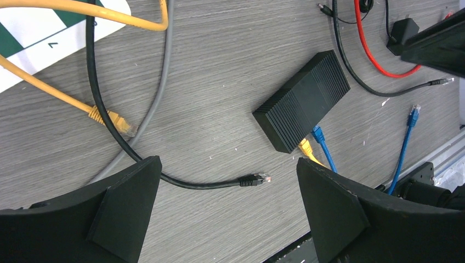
Query: How far left or right should I steer the arm to line up with the black plug at (x=406, y=28)? Give it in m. Positive means right.
Result: 0.293
Query: Give me the range from the camera to the yellow plug at (x=126, y=129). Give it in m.
Result: 0.226
Query: How far is the yellow plug at (x=126, y=129) laterally from where the fingertips are? Give it in m. Count right as positive.
Result: -0.097
